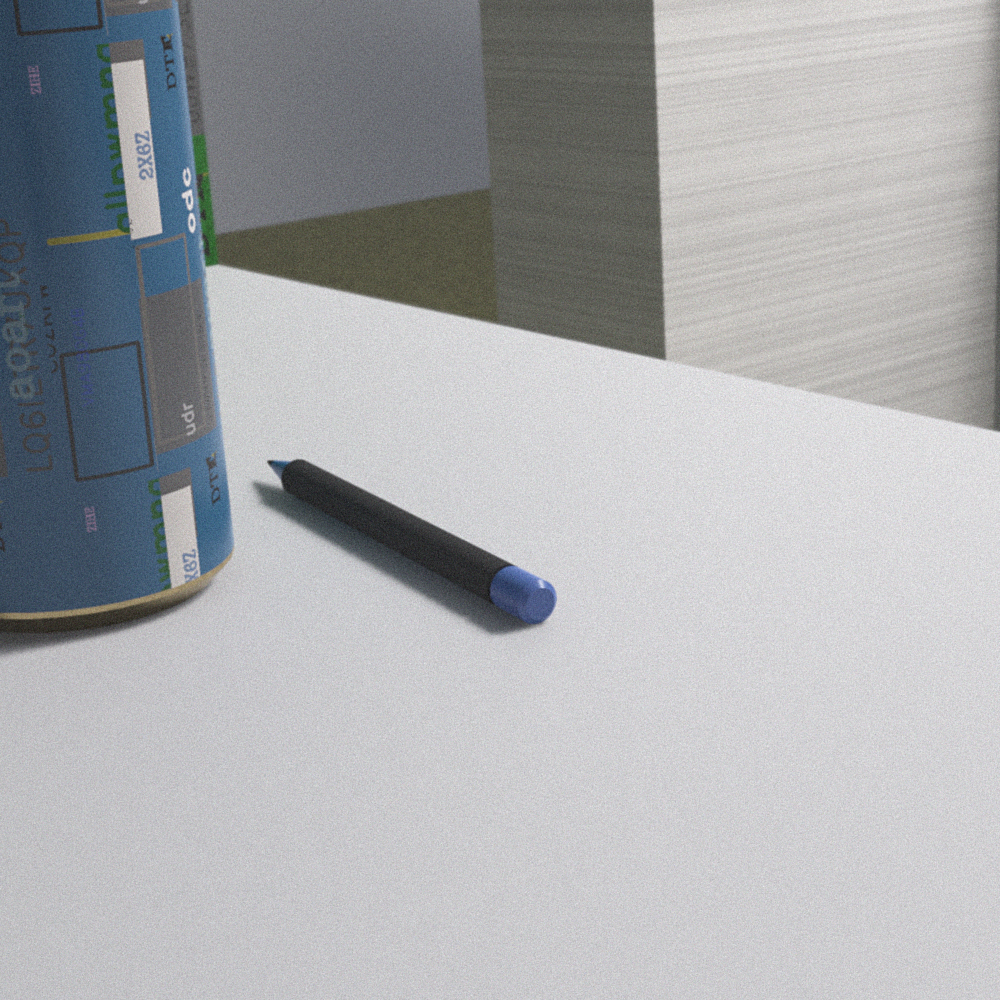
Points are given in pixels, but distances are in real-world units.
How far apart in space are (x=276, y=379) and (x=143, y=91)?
0.587 feet

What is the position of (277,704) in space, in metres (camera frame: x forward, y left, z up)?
(0.278, 0.032, -0.029)

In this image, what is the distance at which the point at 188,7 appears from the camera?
628 millimetres

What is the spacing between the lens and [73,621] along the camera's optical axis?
30.9 centimetres

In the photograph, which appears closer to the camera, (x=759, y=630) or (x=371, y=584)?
(x=759, y=630)

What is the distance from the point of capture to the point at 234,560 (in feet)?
1.12

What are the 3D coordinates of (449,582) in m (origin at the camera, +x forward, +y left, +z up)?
(0.324, 0.008, -0.014)

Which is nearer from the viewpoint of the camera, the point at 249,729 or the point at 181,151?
the point at 249,729

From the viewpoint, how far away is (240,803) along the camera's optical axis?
0.814 ft

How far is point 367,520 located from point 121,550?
52 millimetres

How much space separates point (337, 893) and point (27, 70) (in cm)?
13.3

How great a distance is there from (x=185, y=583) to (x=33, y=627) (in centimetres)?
2.5

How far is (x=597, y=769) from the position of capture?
251 mm

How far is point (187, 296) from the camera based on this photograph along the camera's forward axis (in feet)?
1.01

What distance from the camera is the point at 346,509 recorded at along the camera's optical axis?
0.35 m

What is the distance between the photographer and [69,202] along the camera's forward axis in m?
0.29

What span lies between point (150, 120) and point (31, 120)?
2.0 cm

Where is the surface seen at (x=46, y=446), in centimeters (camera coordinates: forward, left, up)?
(29.9, 7.0, 0.8)

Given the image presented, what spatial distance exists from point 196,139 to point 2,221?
1.182 feet

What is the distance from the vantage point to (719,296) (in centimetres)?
121.5

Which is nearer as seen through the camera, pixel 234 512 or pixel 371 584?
pixel 371 584

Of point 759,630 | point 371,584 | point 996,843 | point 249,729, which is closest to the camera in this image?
point 996,843

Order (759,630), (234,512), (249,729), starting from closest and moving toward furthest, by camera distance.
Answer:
(249,729) → (759,630) → (234,512)
